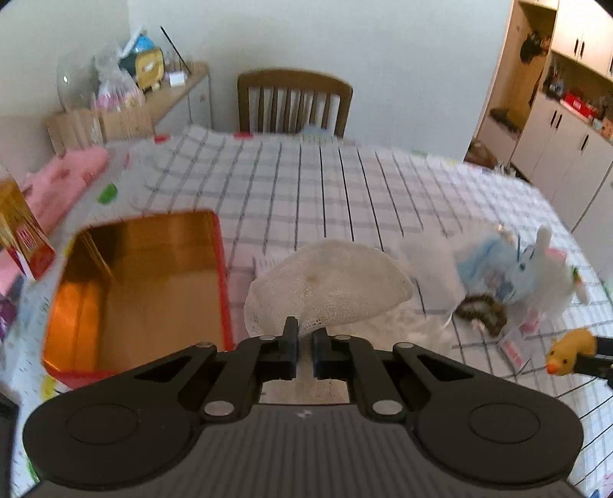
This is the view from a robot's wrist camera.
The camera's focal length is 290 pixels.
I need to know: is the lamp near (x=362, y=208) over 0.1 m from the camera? This image doesn't seem to have a lamp in it.
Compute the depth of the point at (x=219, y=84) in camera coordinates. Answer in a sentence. In this image, the depth of the point at (x=219, y=84) is roughly 1.01 m.
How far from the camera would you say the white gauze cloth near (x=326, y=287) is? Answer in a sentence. Relative to the camera, the white gauze cloth near (x=326, y=287) sits at a depth of 0.15 m.
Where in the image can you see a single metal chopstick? The camera can't see the single metal chopstick from here.
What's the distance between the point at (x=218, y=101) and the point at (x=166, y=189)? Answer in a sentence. The distance of the point at (x=218, y=101) from the point at (x=166, y=189) is about 0.87 m.
